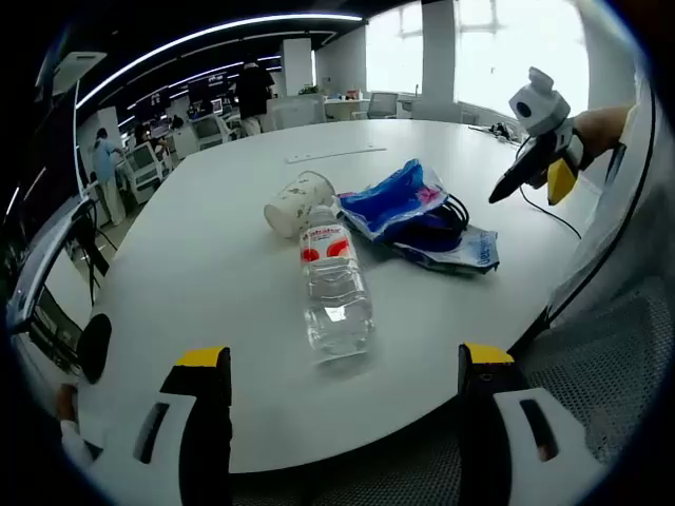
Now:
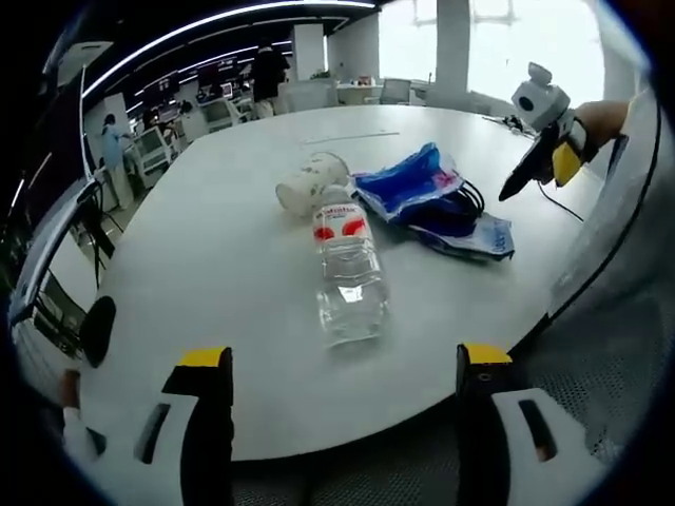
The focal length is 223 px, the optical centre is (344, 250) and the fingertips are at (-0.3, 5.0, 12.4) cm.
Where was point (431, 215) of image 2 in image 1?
[416, 231]
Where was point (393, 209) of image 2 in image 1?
[377, 228]
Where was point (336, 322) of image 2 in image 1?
[324, 339]
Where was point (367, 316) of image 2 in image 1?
[353, 334]
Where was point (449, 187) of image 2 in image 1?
[433, 202]
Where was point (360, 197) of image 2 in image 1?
[345, 217]
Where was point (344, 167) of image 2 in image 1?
[329, 187]
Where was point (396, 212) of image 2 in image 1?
[379, 231]
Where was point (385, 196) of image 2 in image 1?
[369, 216]
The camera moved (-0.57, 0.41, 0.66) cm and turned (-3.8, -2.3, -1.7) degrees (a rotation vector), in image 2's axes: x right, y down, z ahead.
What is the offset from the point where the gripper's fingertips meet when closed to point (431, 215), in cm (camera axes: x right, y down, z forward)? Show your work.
Match in image 1: (416, 231)
Lens distortion: small
With the camera's turn undone = (416, 231) rotated by (3.8, 2.3, 1.7) degrees = (427, 218)
Parallax in x = 427 − 431 = -4 px, too small to triangulate
Depth ≈ 25.5 cm
Right of the camera ≈ 10.6 cm
Down from the camera ≈ -4.3 cm
Offset = (right, down, depth) − fingertips = (10.6, -4.3, 25.5) − (-0.3, 5.0, 12.4) = (10.9, -9.3, 13.1) cm
Would the fingertips close on that exact spot? no
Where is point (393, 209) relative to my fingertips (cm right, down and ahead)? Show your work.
Match in image 1: (377, 228)
Lens distortion: small
With the camera's turn undone = (377, 228) rotated by (3.8, 2.3, 1.7) degrees = (387, 214)
Parallax in x = 387 − 393 = -6 px, too small to triangulate
Depth ≈ 24.3 cm
Right of the camera ≈ 5.5 cm
Down from the camera ≈ -4.6 cm
Offset = (right, down, depth) − fingertips = (5.5, -4.6, 24.3) − (-0.3, 5.0, 12.4) = (5.8, -9.6, 11.9) cm
Would the fingertips close on that exact spot? no
